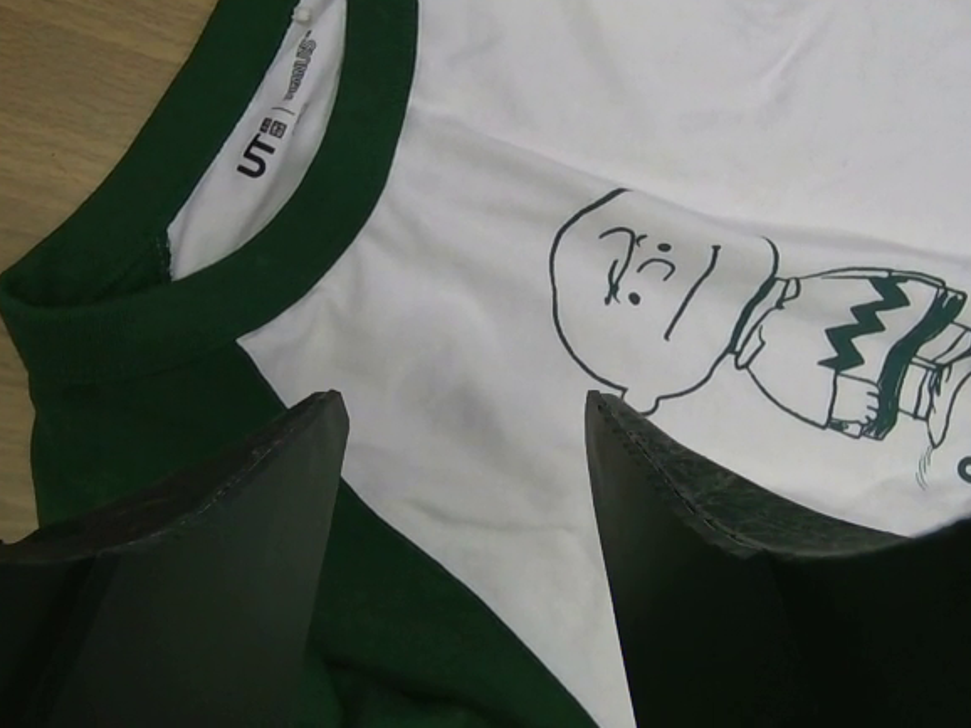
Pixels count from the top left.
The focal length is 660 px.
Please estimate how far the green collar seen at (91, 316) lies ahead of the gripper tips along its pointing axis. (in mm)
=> 51 millimeters
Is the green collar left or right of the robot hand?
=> left
